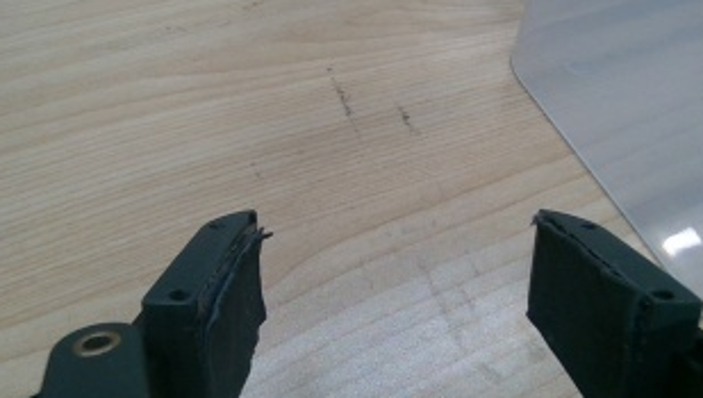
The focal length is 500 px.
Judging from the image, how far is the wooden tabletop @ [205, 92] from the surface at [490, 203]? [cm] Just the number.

12.6

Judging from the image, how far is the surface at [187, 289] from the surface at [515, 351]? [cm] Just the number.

11.5

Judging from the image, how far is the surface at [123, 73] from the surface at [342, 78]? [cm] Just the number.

9.6

